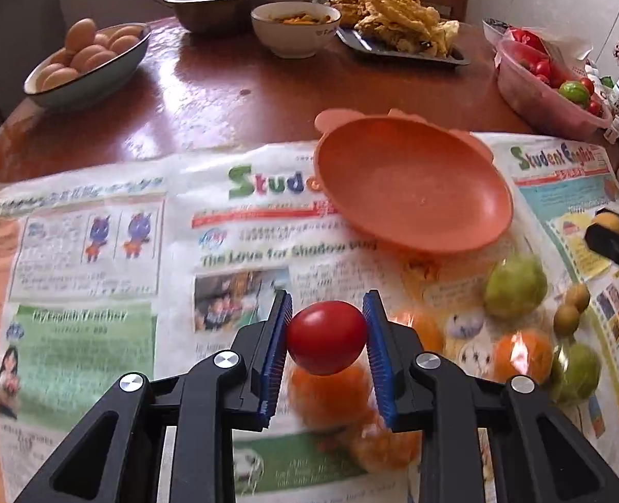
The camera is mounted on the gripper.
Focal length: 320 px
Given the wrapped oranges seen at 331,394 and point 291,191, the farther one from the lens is point 291,191.
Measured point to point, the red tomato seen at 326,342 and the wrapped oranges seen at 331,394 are 4.9 centimetres apart.
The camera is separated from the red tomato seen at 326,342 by 9.4 centimetres.
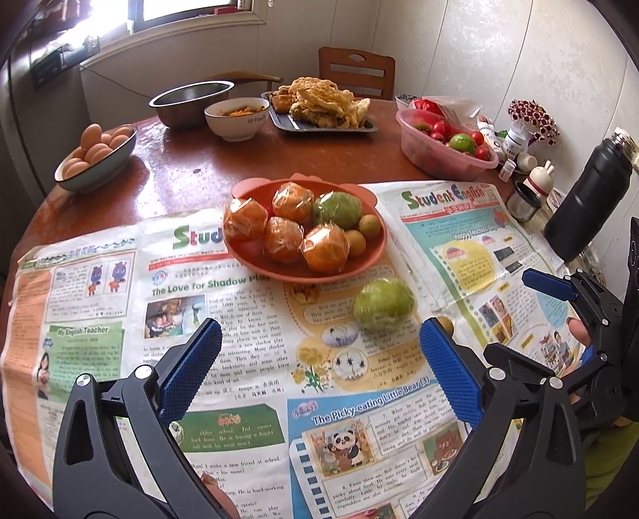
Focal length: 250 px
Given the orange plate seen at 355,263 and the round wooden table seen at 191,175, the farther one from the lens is the round wooden table.
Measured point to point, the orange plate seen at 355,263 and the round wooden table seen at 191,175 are 26.0 centimetres apart.
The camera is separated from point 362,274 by 23.2 centimetres.
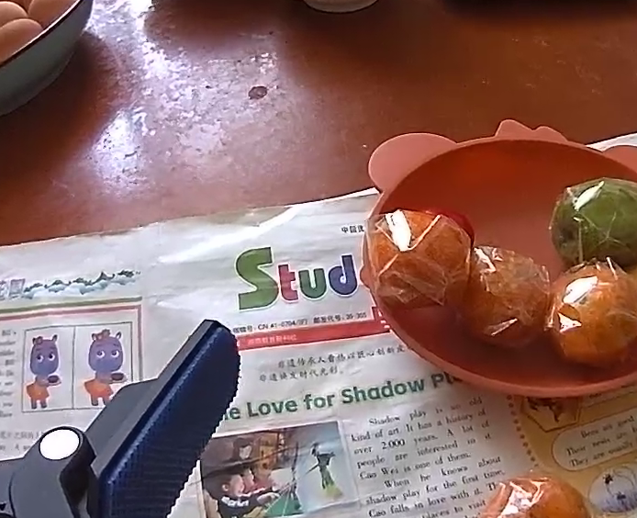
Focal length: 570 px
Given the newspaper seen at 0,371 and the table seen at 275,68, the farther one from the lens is the table.
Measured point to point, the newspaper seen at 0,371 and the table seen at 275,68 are 25.0 centimetres apart.
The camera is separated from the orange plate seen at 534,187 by 26.9 centimetres.
